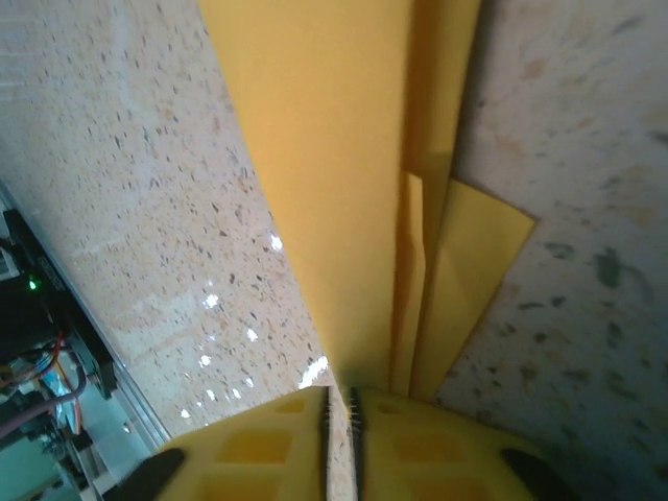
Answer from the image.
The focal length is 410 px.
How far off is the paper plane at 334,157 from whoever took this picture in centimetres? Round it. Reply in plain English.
7 cm or so.
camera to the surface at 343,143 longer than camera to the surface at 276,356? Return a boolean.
false
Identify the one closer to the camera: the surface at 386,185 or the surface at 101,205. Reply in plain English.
The surface at 386,185 is closer to the camera.
